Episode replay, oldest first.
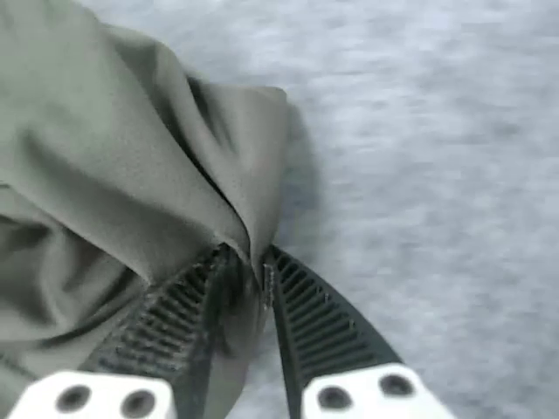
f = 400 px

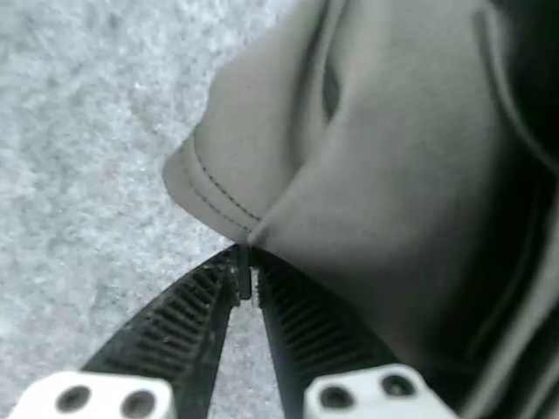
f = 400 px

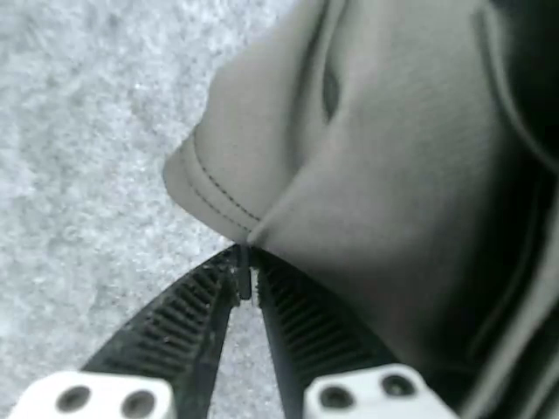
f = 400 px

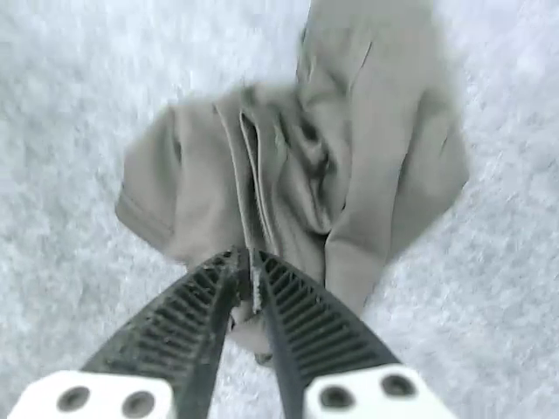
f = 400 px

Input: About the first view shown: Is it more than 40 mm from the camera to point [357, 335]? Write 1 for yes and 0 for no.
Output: 1
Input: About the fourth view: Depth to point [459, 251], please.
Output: 224 mm
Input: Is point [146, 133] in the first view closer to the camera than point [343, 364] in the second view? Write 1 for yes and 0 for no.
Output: 0
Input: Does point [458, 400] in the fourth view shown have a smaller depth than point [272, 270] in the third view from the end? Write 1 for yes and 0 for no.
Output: 0
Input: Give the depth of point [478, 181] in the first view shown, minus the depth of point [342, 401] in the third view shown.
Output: 67 mm
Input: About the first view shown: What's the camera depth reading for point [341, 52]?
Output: 141 mm
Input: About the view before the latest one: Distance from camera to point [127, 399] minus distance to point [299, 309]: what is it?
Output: -28 mm
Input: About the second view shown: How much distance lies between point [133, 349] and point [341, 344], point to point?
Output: 46 mm
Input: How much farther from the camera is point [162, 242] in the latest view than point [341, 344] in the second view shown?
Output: 128 mm
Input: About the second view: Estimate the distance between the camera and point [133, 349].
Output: 87 mm
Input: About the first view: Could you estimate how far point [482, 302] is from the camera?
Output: 144 mm
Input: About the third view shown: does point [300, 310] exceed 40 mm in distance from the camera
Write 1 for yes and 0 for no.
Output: 1
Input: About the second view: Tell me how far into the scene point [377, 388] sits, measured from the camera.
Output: 75 mm
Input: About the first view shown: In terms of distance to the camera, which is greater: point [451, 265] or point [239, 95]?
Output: point [451, 265]
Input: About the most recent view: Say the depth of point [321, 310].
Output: 101 mm
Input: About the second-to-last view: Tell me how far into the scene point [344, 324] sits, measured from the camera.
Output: 95 mm
